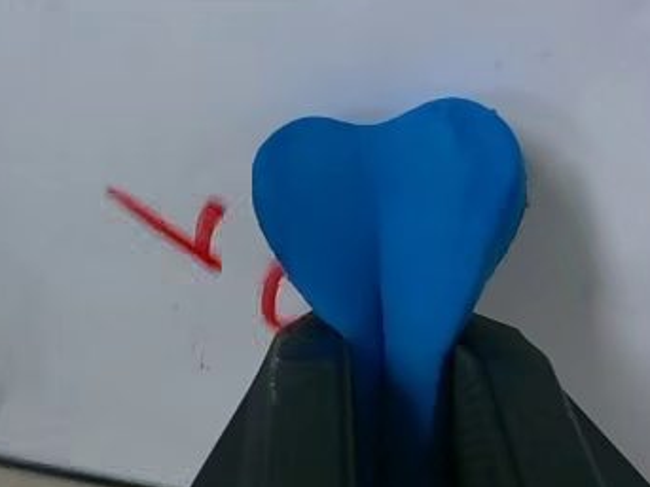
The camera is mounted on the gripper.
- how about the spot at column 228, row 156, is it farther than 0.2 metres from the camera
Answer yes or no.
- no
